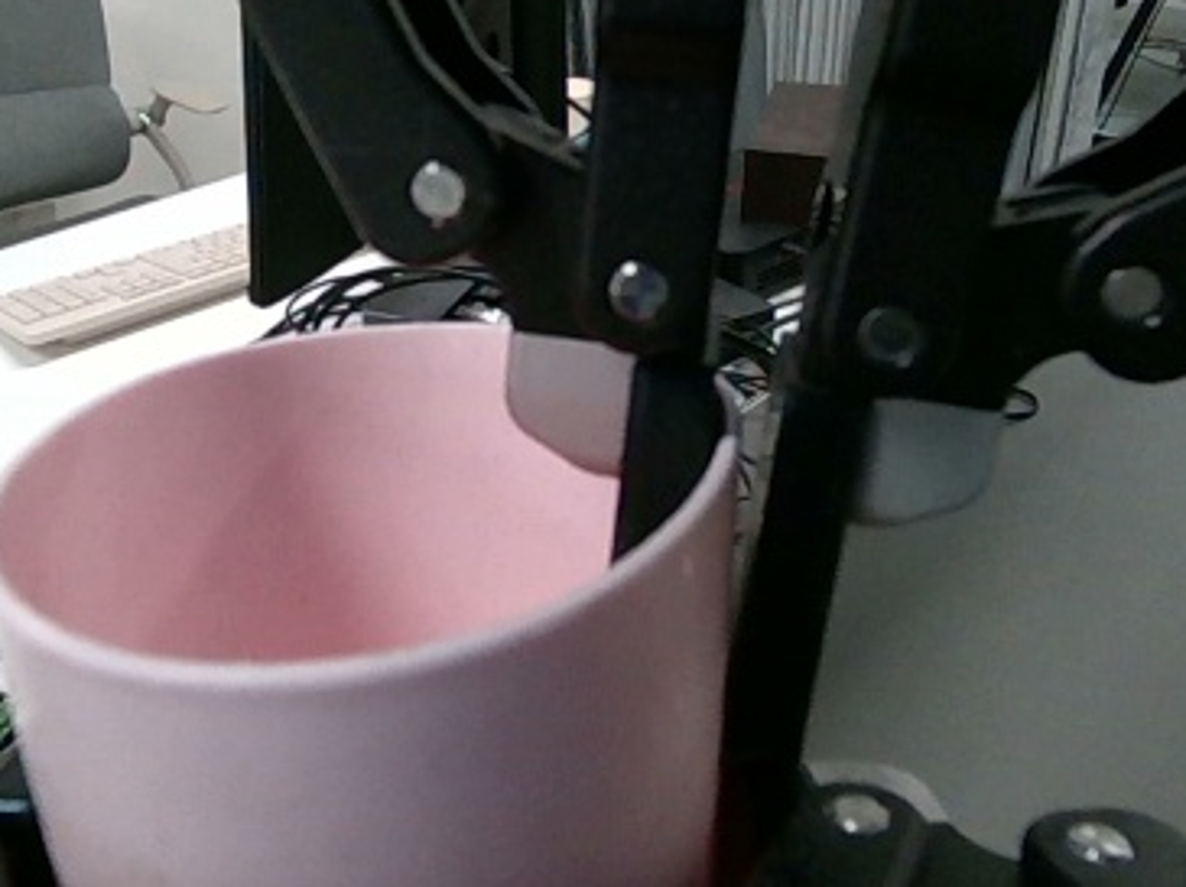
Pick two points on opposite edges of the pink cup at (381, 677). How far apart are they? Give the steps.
Actual size ≈ 5.8 cm
Edge pixels: (8, 677), (719, 677)
Size in the image = 719 − 8 = 711 px
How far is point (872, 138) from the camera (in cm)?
10.4
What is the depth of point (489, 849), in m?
0.09
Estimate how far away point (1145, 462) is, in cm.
86.4
